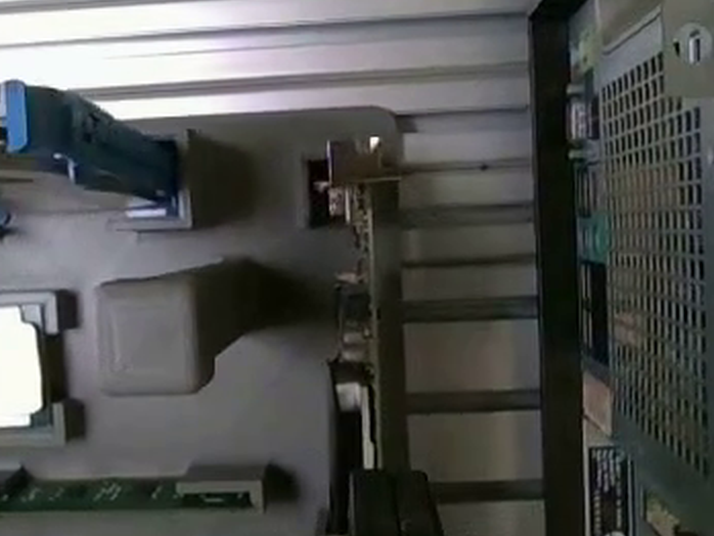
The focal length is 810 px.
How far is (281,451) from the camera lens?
0.344m

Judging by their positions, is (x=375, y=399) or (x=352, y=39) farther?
(x=352, y=39)

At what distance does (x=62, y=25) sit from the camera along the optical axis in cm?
34.6

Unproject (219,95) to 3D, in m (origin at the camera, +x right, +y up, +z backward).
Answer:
(-0.059, 0.074, -0.346)

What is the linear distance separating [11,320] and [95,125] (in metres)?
0.146

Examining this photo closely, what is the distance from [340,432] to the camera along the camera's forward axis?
266 millimetres

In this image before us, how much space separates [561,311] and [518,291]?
0.024 meters

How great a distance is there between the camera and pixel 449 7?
1.117ft

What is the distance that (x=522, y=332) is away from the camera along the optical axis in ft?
1.134

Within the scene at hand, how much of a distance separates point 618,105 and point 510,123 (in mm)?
82

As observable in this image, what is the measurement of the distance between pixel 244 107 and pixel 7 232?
116mm

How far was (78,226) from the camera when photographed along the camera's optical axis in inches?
13.50

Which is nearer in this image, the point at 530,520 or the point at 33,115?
the point at 33,115

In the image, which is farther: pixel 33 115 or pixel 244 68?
pixel 244 68

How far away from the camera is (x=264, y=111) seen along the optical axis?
13.35 inches

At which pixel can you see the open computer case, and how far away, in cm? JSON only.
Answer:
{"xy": [667, 289], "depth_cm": 22.6}

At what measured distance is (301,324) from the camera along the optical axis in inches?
13.45

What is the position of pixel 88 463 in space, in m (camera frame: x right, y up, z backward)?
(-0.117, -0.086, -0.347)
